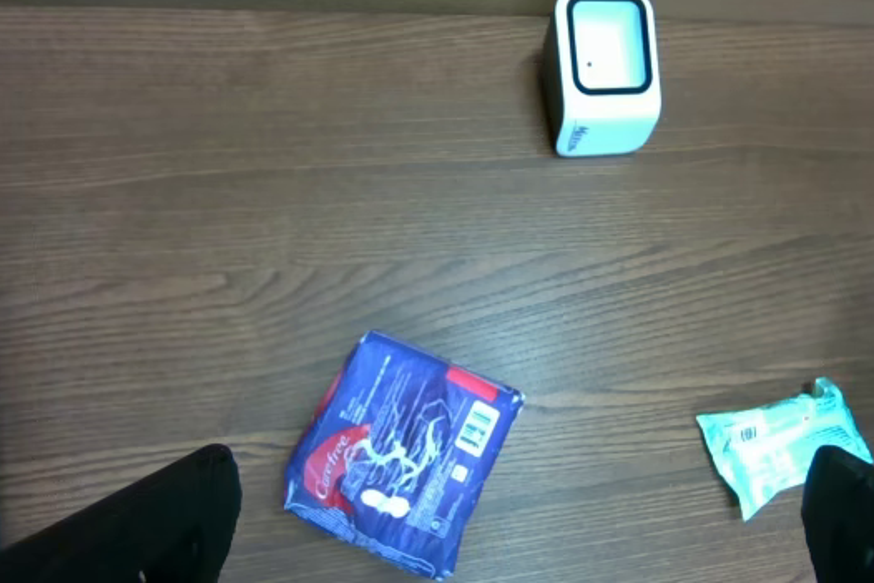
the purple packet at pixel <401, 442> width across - 12 cm
